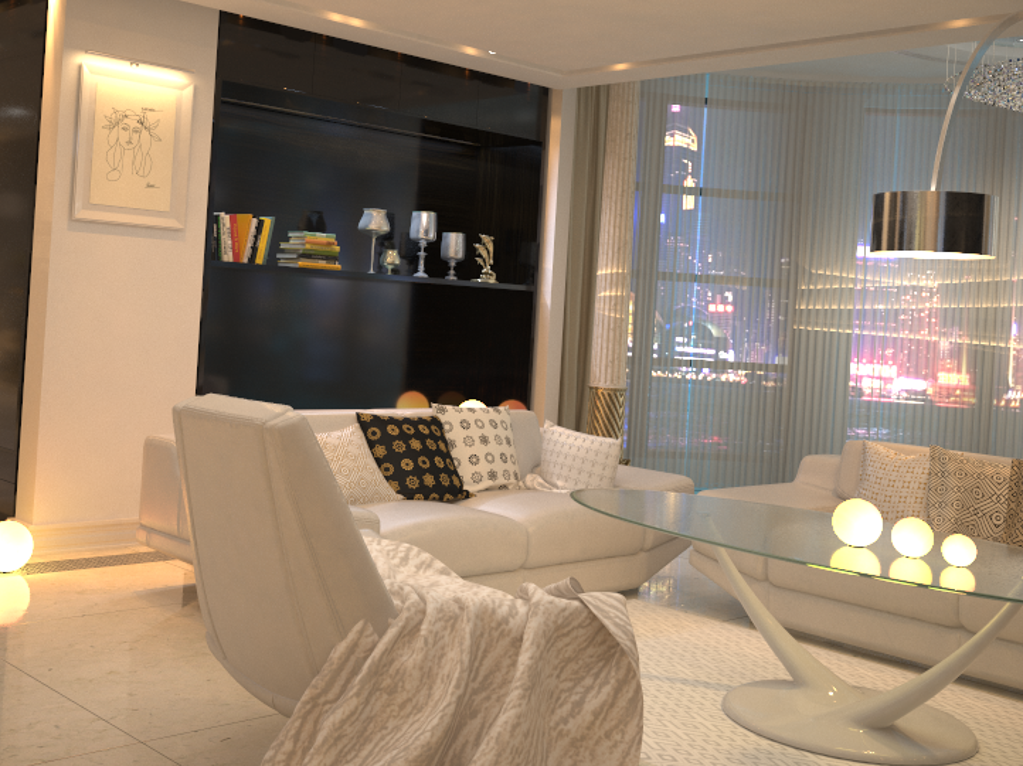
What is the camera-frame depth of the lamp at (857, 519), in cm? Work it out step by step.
Edges: (831, 522), (883, 522)
Physical size parallel to the image plane ≈ 15.9 cm
Size in the image = 883 − 831 = 52 px
Focal length ≈ 1260 px
Depth = focal length × physical size / size in the image = 1260 × 15.9 / 52 = 385.3 cm
